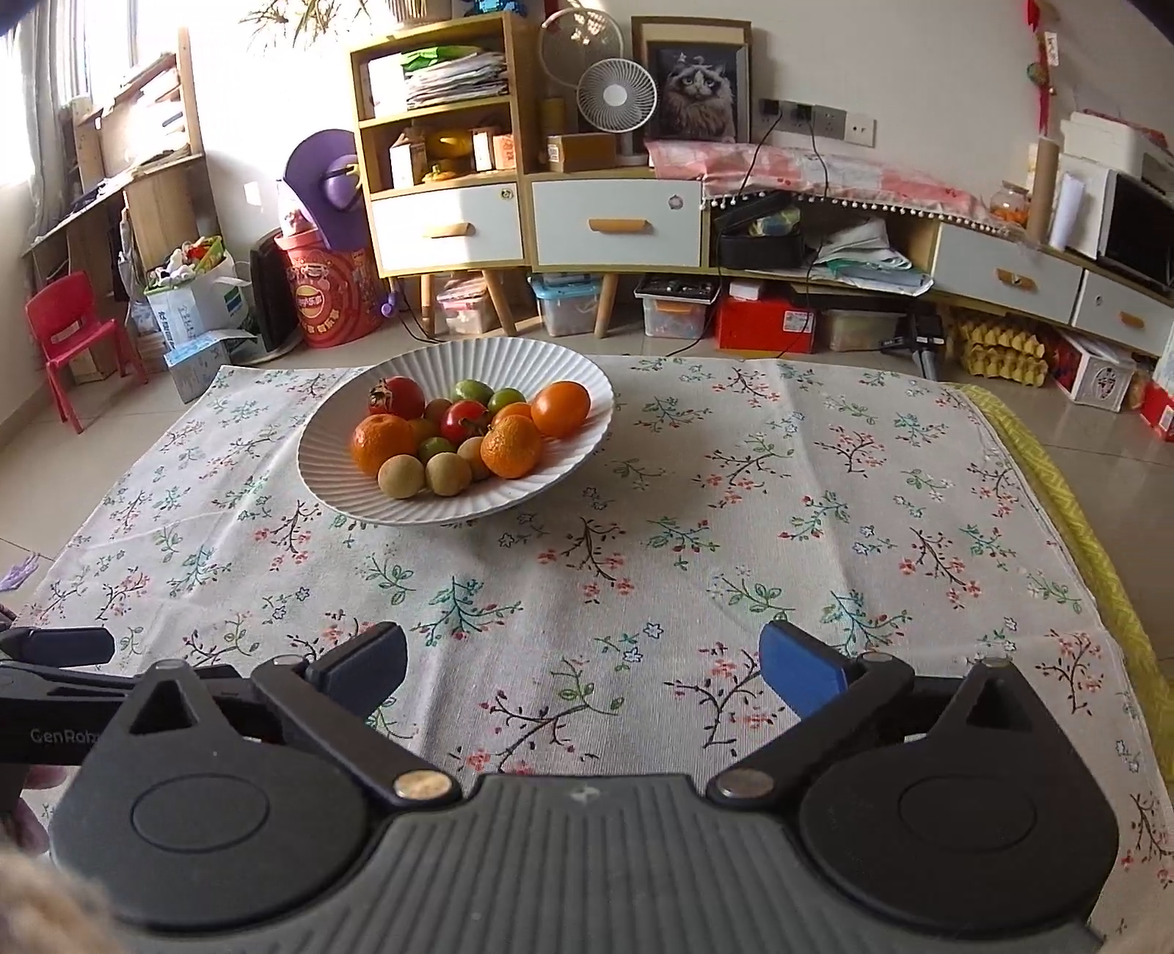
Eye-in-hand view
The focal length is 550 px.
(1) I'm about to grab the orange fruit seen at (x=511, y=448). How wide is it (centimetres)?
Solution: 3.2 cm wide.
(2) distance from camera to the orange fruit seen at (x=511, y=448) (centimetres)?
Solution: It's about 29.8 cm away.
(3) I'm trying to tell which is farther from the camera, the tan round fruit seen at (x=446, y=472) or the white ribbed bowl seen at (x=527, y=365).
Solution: The white ribbed bowl sits farther back.
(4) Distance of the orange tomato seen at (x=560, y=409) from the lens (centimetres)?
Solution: Looks like 31.8 cm.
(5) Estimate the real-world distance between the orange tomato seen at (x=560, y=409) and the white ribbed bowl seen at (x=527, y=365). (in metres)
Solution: About 0.097 m, straight-line.
